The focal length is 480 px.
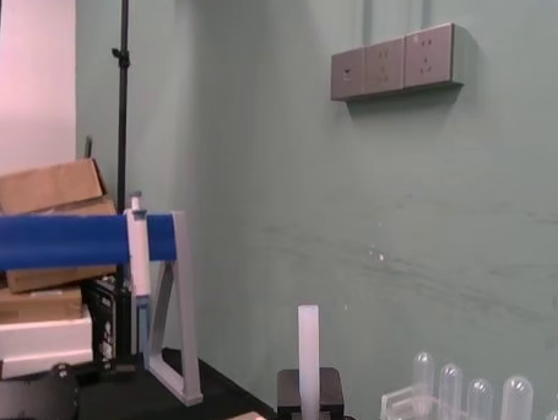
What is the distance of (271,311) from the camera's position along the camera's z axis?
45.64 inches

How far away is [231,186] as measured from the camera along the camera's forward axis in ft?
4.254

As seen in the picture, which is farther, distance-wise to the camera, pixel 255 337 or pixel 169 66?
pixel 169 66

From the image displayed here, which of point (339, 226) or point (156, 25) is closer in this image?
point (339, 226)

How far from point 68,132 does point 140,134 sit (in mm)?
914

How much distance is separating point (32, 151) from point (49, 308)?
42.36 inches

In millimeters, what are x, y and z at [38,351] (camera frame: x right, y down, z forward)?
(-822, 485, 1638)

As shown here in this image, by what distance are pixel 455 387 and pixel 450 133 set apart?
1.774 ft

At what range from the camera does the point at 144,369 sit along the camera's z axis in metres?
0.809

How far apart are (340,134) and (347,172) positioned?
3.10 inches

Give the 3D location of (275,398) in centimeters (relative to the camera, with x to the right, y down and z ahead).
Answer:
(-0.9, 45.3, 115.6)

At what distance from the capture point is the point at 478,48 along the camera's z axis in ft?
2.364

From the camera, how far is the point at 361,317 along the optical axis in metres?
0.926

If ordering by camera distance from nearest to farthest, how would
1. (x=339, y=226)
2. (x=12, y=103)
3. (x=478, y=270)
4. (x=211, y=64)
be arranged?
1. (x=478, y=270)
2. (x=339, y=226)
3. (x=211, y=64)
4. (x=12, y=103)

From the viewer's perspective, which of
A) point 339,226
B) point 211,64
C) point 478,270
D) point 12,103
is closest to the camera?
point 478,270

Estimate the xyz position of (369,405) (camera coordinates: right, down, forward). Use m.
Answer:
(0.171, 0.370, 0.908)

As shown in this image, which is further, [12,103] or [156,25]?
[12,103]

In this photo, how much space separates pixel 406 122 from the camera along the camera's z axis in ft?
2.730

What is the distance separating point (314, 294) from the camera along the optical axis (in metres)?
1.032

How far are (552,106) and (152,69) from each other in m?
1.395

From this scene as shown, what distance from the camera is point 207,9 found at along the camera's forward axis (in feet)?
4.536

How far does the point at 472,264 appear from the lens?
0.736m

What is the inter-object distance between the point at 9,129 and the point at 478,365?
7.878 ft
